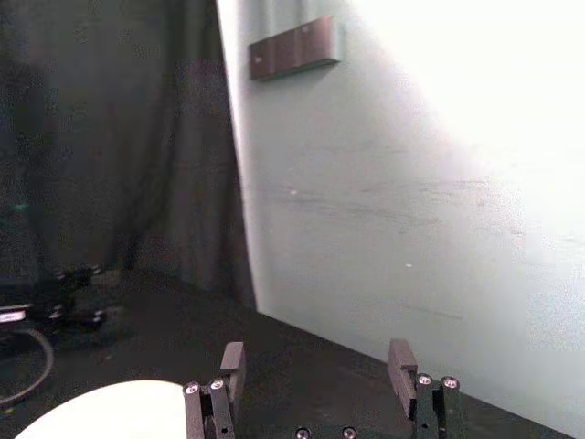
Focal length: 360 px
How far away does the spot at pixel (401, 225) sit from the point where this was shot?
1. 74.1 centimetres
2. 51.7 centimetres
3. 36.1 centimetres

1

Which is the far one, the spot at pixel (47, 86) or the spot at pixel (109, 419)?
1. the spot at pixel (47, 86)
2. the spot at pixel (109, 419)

1

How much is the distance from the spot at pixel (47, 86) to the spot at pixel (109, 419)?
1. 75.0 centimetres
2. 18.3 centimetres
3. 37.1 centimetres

1

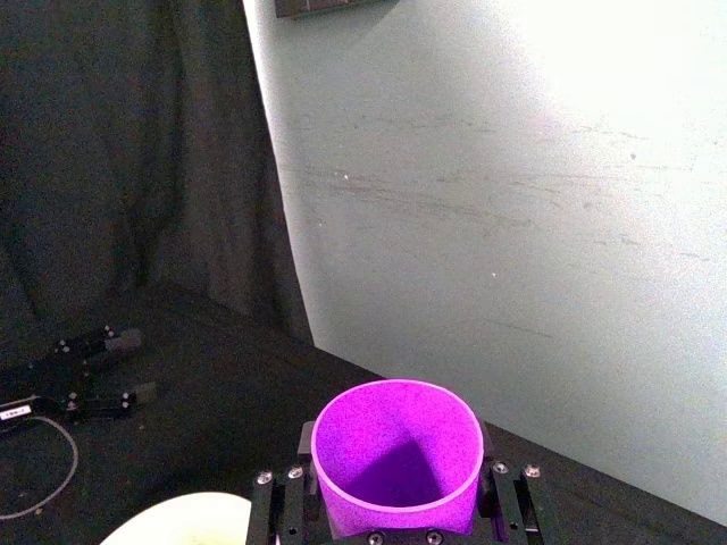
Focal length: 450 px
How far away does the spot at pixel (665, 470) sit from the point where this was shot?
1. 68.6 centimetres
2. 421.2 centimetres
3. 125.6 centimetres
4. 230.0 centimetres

1

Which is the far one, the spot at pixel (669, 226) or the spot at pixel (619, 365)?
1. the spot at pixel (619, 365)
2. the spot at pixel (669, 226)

1

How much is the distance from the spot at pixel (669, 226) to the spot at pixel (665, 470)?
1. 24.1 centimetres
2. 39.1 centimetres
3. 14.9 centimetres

2

